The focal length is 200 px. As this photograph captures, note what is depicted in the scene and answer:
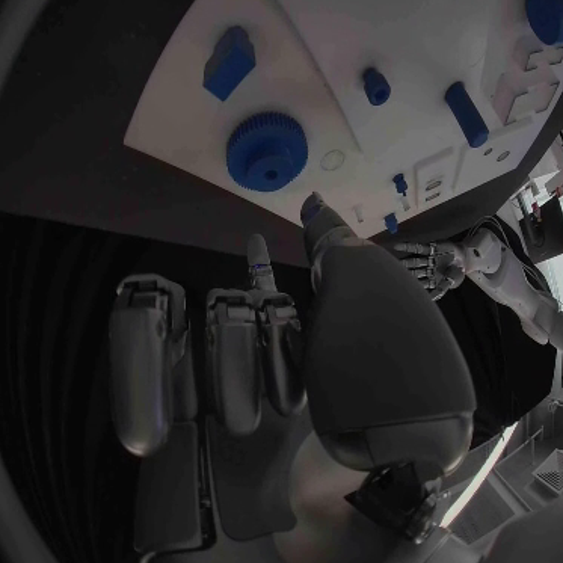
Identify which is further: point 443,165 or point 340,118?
point 443,165

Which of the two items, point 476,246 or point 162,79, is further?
point 476,246

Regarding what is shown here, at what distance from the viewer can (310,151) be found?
151mm

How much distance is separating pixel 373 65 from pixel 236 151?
0.09 m

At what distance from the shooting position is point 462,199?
289 mm

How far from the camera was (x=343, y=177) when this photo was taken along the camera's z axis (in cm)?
18.9

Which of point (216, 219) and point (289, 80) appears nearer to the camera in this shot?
point (289, 80)

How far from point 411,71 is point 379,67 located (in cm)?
2.3

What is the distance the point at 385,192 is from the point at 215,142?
0.21 meters

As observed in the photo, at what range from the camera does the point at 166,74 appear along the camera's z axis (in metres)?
0.08

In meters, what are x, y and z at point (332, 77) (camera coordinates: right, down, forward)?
(0.025, -0.087, 0.083)

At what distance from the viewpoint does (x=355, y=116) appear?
108 mm

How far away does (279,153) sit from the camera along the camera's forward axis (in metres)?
0.12

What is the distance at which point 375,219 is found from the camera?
302mm

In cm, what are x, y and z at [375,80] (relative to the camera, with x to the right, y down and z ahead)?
(4.6, -8.4, 7.6)

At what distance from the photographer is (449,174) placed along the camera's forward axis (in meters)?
0.19

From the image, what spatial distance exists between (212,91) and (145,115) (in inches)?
2.32

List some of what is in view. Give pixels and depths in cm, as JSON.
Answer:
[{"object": "gear", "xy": [264, 151], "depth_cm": 12.0}]
